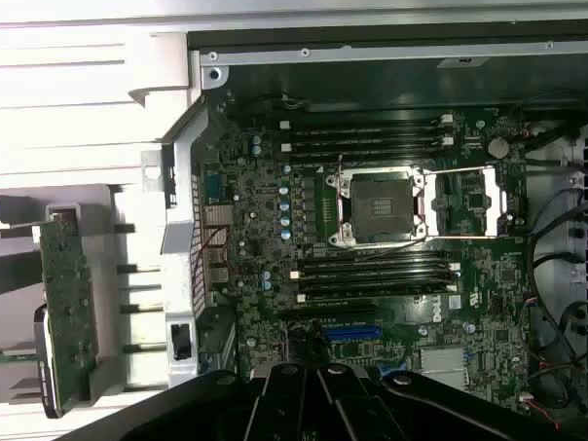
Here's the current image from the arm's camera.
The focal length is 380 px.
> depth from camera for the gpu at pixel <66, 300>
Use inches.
approximately 12.1 in
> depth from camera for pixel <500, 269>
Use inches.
approximately 14.5 in
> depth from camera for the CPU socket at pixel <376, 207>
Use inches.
approximately 14.2 in
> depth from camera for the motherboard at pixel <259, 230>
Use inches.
approximately 14.1 in
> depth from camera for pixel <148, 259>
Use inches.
approximately 14.7 in
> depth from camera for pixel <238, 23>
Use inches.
approximately 14.5 in
